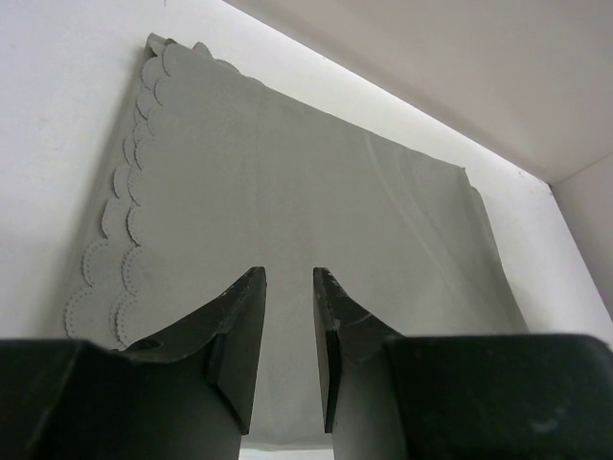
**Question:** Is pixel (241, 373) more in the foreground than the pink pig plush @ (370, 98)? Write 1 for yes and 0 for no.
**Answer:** I don't see any pink pig plush in this image.

